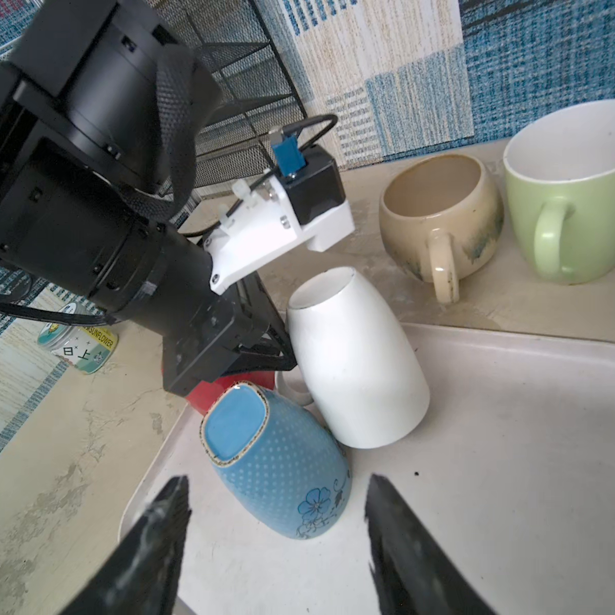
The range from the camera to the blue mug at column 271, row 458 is 214 mm.
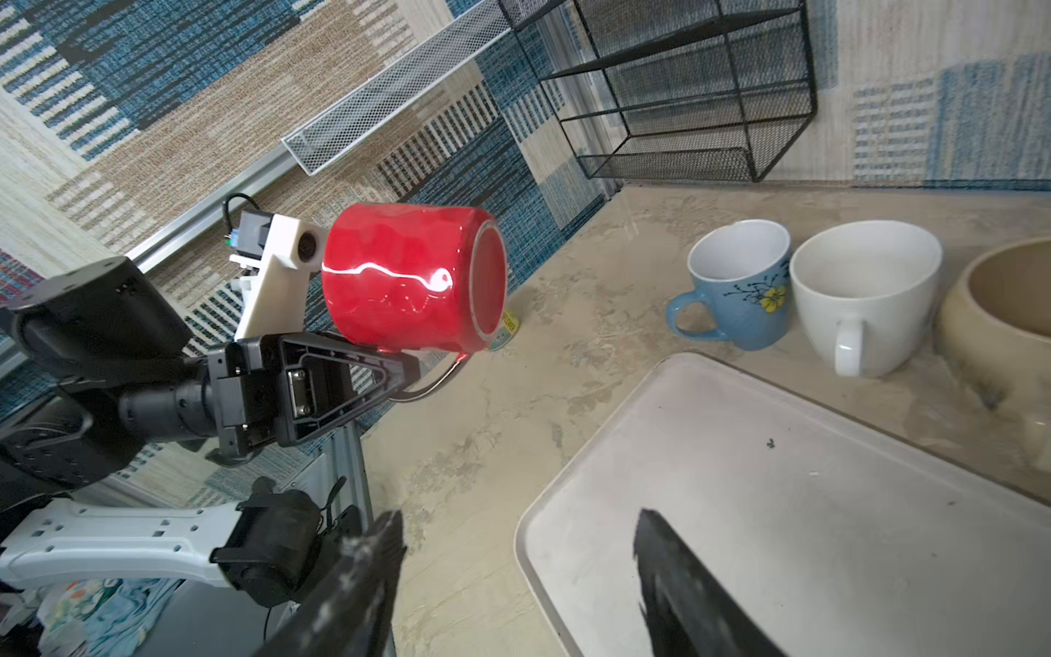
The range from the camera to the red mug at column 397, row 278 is 205 mm.
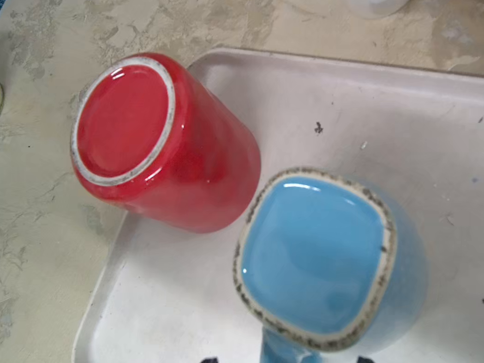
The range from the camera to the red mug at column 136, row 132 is 167 mm.
